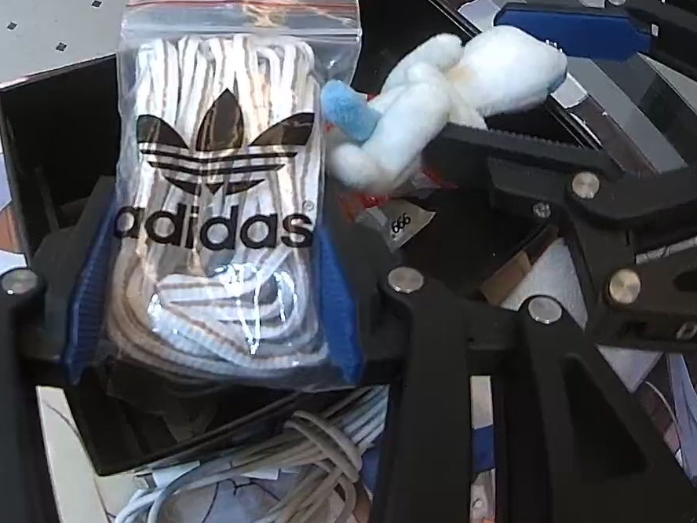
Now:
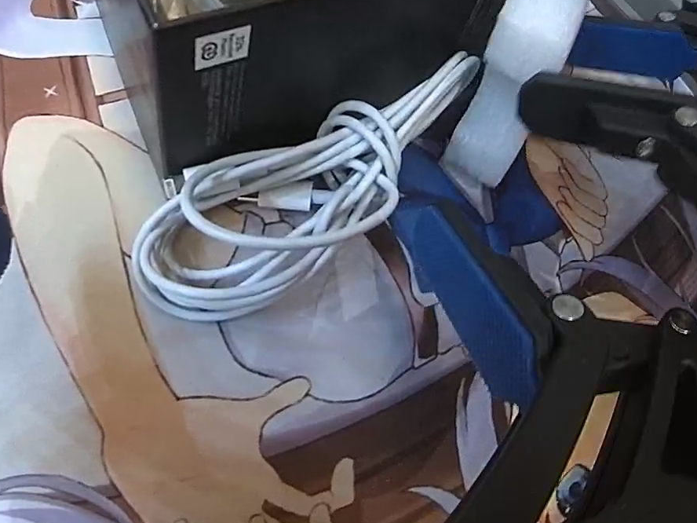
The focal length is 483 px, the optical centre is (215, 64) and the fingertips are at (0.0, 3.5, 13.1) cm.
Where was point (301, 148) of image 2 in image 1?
[256, 447]
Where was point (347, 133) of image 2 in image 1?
[305, 438]
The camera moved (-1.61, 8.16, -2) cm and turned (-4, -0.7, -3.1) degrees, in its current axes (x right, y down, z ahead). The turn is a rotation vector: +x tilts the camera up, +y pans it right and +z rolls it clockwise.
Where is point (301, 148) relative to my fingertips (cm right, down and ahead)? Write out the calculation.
In image 1: (256, 447)
Lens distortion: too large to triangulate
Depth ≈ 12.8 cm
Right of the camera = (x - centre x) * depth / focal length = (301 - 215) * 12.8 / 483 = 2.3 cm
Down from the camera = (y - centre y) * depth / focal length = (148 - 64) * 12.8 / 483 = 2.2 cm
From the fingertips = (right, down, depth) - fingertips = (2.3, 2.2, 12.8) - (0.0, 3.5, 13.1) = (2.3, -1.3, -0.3) cm
Between the fingers? maybe
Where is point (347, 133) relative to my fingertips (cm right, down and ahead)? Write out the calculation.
In image 1: (305, 438)
Lens distortion: too large to triangulate
Depth ≈ 12.8 cm
Right of the camera = (x - centre x) * depth / focal length = (347 - 215) * 12.8 / 483 = 3.5 cm
Down from the camera = (y - centre y) * depth / focal length = (133 - 64) * 12.8 / 483 = 1.8 cm
From the fingertips = (right, down, depth) - fingertips = (3.5, 1.8, 12.8) - (0.0, 3.5, 13.1) = (3.5, -1.7, -0.3) cm
Between the fingers? maybe
